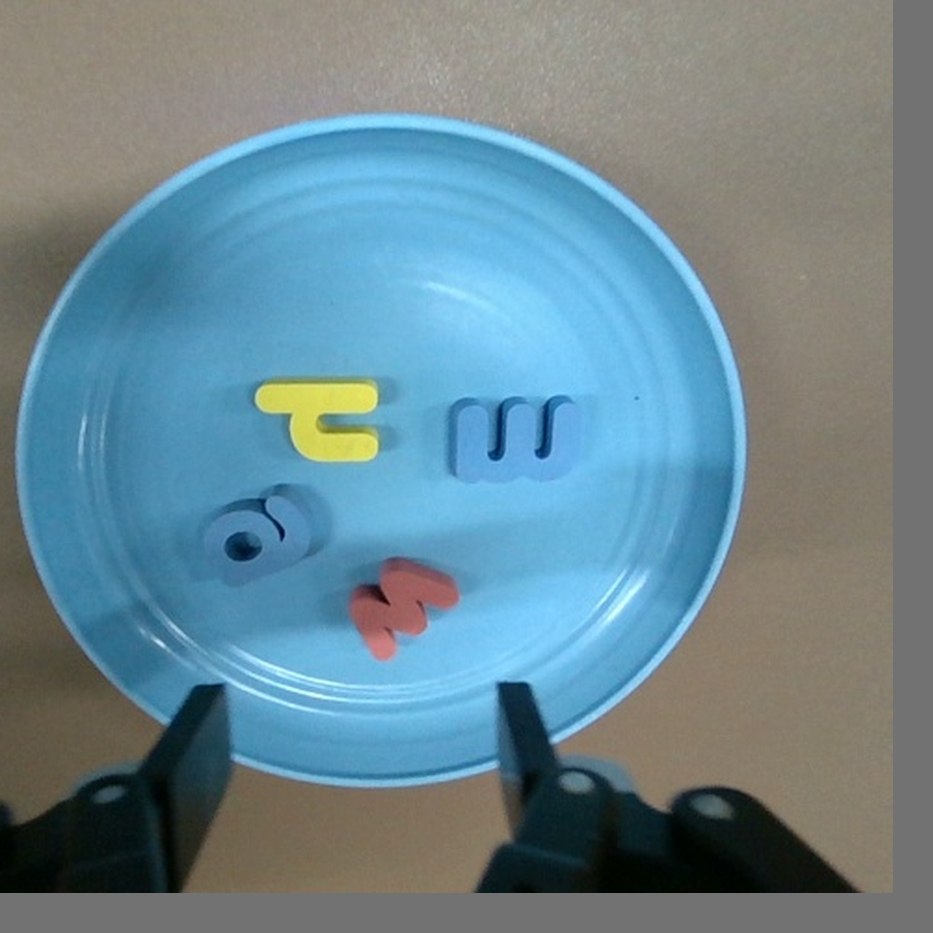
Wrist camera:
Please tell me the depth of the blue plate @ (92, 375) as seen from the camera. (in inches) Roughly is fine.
Approx. 7 in.
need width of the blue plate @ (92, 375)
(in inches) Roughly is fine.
Approx. 8 in.
